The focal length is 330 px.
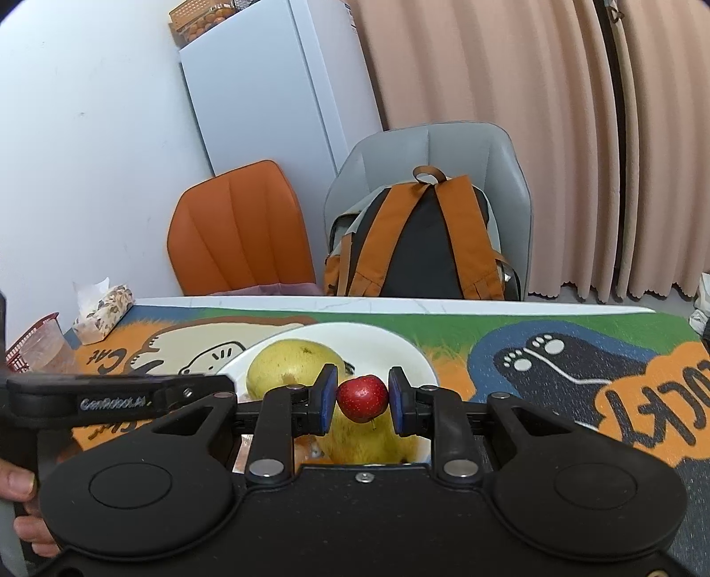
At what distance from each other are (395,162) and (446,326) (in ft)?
1.69

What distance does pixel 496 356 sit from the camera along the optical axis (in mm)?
279

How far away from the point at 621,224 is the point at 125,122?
6.339 feet

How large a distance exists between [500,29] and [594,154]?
0.61m

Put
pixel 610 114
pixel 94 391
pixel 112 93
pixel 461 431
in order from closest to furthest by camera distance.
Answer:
pixel 461 431
pixel 94 391
pixel 112 93
pixel 610 114

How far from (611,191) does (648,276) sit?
1.618ft

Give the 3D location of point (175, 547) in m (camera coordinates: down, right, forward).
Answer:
(0.038, -0.028, 0.032)

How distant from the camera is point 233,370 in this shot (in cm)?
28.7

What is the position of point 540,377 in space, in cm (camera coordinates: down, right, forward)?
(7.1, 14.7, 24.3)

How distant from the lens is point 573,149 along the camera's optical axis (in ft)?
3.44

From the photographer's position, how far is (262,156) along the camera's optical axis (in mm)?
1000

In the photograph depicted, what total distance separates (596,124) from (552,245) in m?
0.57

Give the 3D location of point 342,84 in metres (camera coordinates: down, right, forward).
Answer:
(-0.657, -0.069, 0.898)

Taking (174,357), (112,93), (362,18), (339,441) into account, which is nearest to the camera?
(339,441)

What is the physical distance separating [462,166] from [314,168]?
50.9 cm

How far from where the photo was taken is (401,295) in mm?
573

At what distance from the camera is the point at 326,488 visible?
53mm

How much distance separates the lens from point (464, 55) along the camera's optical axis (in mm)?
997

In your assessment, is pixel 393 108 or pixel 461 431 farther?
pixel 393 108

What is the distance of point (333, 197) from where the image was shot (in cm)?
76.1

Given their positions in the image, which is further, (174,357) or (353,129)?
(353,129)

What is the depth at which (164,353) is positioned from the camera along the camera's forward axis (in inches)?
16.15

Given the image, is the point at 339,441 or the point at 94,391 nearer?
the point at 94,391
